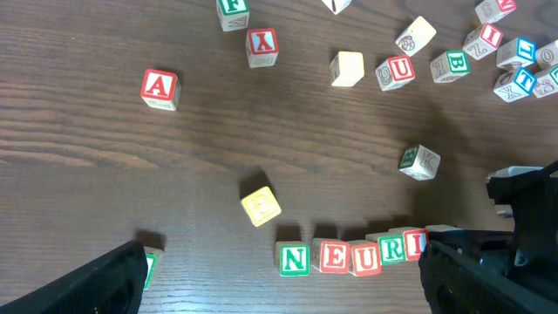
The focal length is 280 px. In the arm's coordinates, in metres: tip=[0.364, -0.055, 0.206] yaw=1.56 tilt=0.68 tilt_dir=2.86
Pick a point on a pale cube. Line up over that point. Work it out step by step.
Pale cube: at (415, 37)
Going straight down, the gripper lands at: (236, 227)
Gap right in the image ≈ 0.209 m
Gap up in the image ≈ 0.229 m
Image right, in the arm's axes = (cos(yaw), sin(yaw)) = (cos(1.56), sin(1.56)) = (0.011, 1.000)
Image up, in the arm's axes = (-sin(yaw), cos(yaw)) = (-1.000, 0.011)
Move = gap right × image right + gap up × image up = 0.209 × (0.011, 1.000) + 0.229 × (-1.000, 0.011) = (-0.227, 0.212) m
Goal = tip + move = (0.364, -0.055) + (-0.227, 0.212) = (0.137, 0.157) m
Length of the move = √((-0.227)² + 0.212²) = 0.311 m
Lined up before the move (within 0.02 m)? 0.311 ≥ 0.02, so no
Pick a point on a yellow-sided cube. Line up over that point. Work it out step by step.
Yellow-sided cube: at (260, 204)
Going straight down, the gripper lands at: (236, 227)
Gap right in the image ≈ 0.021 m
Gap up in the image ≈ 0.022 m
Image right, in the arm's axes = (cos(yaw), sin(yaw)) = (cos(1.56), sin(1.56)) = (0.011, 1.000)
Image up, in the arm's axes = (-sin(yaw), cos(yaw)) = (-1.000, 0.011)
Move = gap right × image right + gap up × image up = 0.021 × (0.011, 1.000) + 0.022 × (-1.000, 0.011) = (-0.022, 0.021) m
Goal = tip + move = (0.364, -0.055) + (-0.022, 0.021) = (0.342, -0.034) m
Length of the move = √((-0.022)² + 0.021²) = 0.030 m
Lined up before the move (within 0.02 m)? 0.030 ≥ 0.02, so no
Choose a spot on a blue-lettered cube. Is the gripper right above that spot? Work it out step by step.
Blue-lettered cube: at (516, 83)
Going straight down, the gripper lands at: (236, 227)
Gap right in the image ≈ 0.351 m
Gap up in the image ≈ 0.183 m
Image right, in the arm's axes = (cos(yaw), sin(yaw)) = (cos(1.56), sin(1.56)) = (0.011, 1.000)
Image up, in the arm's axes = (-sin(yaw), cos(yaw)) = (-1.000, 0.011)
Move = gap right × image right + gap up × image up = 0.351 × (0.011, 1.000) + 0.183 × (-1.000, 0.011) = (-0.179, 0.353) m
Goal = tip + move = (0.364, -0.055) + (-0.179, 0.353) = (0.185, 0.298) m
Length of the move = √((-0.179)² + 0.353²) = 0.396 m
Lined up (within 0.02 m)? 0.396 ≥ 0.02, so no
